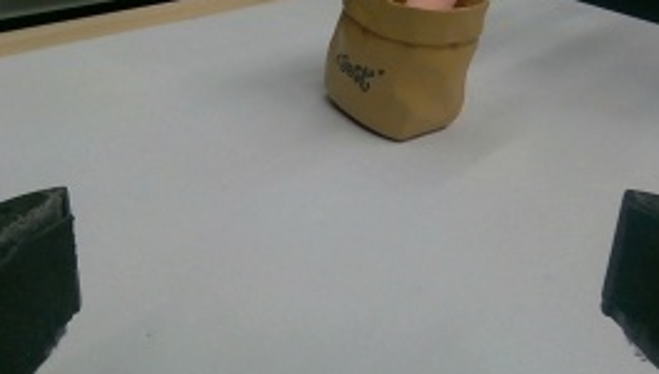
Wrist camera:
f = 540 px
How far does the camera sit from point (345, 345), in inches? 7.7 inches
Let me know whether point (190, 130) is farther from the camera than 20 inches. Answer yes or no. no
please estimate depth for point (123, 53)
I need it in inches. 14.3 inches
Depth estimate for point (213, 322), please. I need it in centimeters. 19.6 centimeters
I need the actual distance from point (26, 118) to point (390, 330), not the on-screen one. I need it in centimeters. 22.4 centimeters
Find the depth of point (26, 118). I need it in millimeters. 285 millimeters
